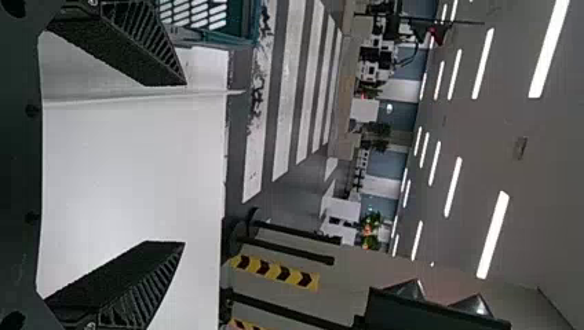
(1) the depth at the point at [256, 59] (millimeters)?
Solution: 2474
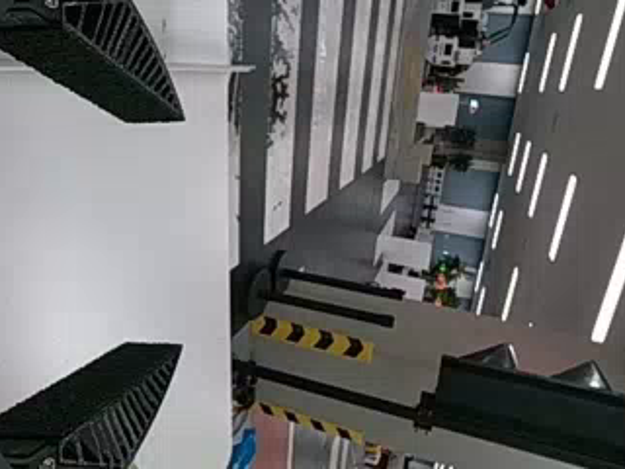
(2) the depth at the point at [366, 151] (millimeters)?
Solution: 5077
